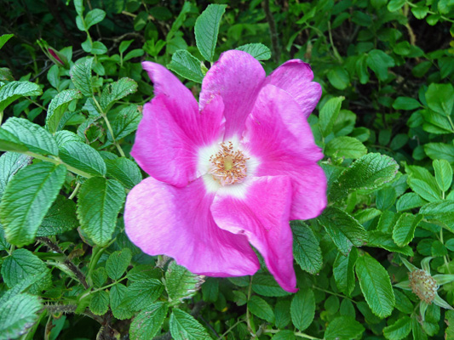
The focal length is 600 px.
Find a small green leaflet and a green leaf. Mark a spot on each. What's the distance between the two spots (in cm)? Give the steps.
Small green leaflet: pixel (100, 207), depth ~ 22.9 cm
Green leaf: pixel (364, 175), depth ~ 26.3 cm
Gap across the image ~ 11.0 cm
Depth gap = 26.3 - 22.9 = 3.4 cm
Distance = sqrt(gap across the image**2 + depth gap**2) = sqrt(11.0**2 + 3.4**2) = 11.5 cm
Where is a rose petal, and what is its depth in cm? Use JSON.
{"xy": [186, 229], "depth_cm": 24.4}
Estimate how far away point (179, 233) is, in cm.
24.0
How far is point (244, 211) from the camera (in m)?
0.266
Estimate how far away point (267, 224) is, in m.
0.251
